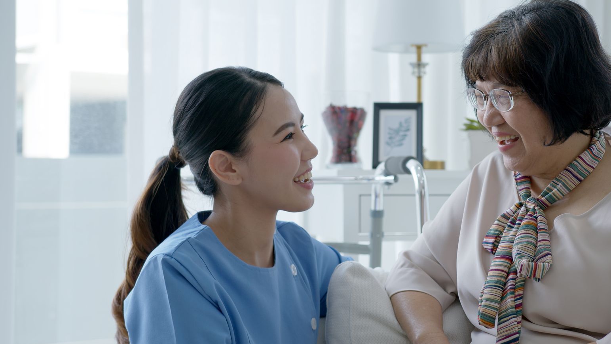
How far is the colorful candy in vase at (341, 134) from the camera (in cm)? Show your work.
Endpoints: (344, 105), (344, 163)
Actual size ≈ 20.8 cm
Size in pixels = 163 − 105 = 58 px
Focal length ≈ 660 px
Depth = focal length × actual size ÷ size in pixels = 660 × 20.8 ÷ 58 = 236.7 cm
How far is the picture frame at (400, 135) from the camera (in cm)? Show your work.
Endpoints: (375, 102), (375, 167)
Actual size ≈ 24.3 cm
Size in pixels = 167 − 102 = 65 px
Depth = focal length × actual size ÷ size in pixels = 660 × 24.3 ÷ 65 = 246.7 cm
